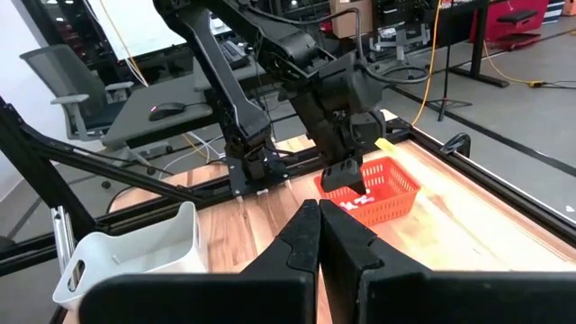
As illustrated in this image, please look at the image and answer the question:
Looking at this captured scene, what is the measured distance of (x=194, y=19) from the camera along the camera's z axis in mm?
487

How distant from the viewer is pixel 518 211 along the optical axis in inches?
17.66

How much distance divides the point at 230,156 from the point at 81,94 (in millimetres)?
2386

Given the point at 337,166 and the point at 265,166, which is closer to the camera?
the point at 337,166

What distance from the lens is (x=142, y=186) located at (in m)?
0.564

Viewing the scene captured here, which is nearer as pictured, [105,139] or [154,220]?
[154,220]

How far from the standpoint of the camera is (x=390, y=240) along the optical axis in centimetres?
45.4

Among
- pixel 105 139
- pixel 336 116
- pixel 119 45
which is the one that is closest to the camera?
pixel 336 116

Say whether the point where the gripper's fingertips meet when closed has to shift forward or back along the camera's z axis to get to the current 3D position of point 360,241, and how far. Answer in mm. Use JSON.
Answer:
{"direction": "back", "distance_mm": 38}

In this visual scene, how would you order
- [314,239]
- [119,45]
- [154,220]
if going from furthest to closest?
[119,45], [154,220], [314,239]

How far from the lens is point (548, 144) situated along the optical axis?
186.3cm

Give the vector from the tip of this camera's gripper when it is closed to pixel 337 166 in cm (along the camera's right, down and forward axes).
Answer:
(5.1, -1.2, 30.9)

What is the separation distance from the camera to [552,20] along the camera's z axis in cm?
365.2

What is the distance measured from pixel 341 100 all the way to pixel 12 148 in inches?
20.57

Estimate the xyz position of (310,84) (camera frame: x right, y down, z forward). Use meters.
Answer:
(0.023, -0.103, 0.387)

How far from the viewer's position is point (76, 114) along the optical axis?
2222 mm

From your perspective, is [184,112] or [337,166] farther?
[184,112]

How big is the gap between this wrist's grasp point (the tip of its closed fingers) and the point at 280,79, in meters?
0.321

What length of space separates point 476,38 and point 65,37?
404.6cm

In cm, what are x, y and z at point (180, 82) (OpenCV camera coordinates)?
(-50.0, -35.0, 128.1)

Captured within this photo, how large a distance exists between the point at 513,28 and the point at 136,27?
4026 millimetres

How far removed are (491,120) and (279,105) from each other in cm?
202.4

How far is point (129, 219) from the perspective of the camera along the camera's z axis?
624mm

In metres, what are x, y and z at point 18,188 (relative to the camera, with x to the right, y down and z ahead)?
(-2.723, 0.266, 2.852)

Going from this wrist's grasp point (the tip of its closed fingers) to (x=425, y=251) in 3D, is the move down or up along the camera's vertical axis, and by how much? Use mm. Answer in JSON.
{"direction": "down", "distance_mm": 113}

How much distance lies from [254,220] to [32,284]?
1.978 meters

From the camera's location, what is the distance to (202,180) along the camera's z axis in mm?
714
